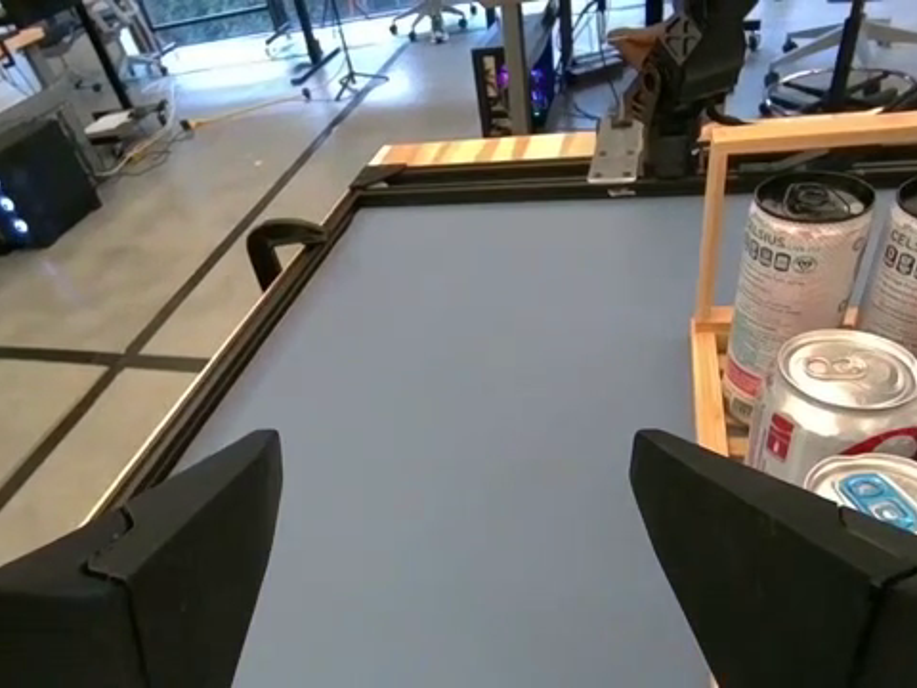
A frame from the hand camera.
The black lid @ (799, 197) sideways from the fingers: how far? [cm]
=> right: 20.6 cm
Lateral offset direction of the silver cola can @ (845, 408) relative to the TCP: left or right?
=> right
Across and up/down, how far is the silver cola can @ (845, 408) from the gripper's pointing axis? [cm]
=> right: 18.0 cm, down: 5.8 cm
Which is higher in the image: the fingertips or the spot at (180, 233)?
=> the spot at (180, 233)
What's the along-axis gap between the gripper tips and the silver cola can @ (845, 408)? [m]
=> 0.141 m
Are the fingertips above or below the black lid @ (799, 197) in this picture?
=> below
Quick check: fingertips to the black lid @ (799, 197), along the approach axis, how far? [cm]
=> 24.5 cm
